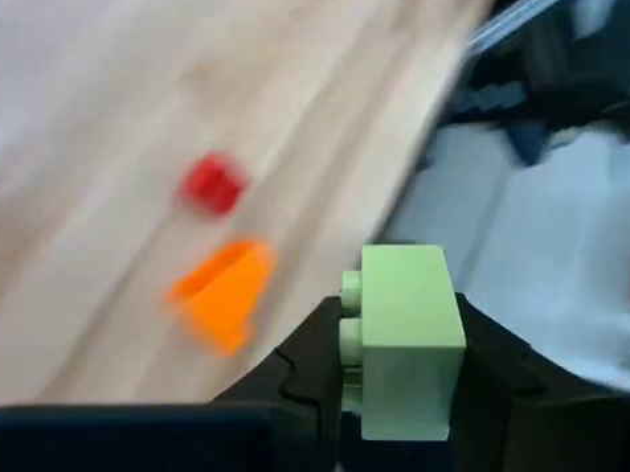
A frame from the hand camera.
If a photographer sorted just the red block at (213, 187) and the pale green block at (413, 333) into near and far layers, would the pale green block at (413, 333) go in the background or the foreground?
the foreground

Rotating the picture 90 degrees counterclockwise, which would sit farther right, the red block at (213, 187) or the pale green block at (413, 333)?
the pale green block

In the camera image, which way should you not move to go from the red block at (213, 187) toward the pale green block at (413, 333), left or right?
left

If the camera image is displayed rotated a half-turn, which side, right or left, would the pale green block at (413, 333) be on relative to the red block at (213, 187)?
left

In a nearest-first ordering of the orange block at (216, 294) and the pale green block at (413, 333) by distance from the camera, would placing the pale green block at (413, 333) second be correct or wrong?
wrong

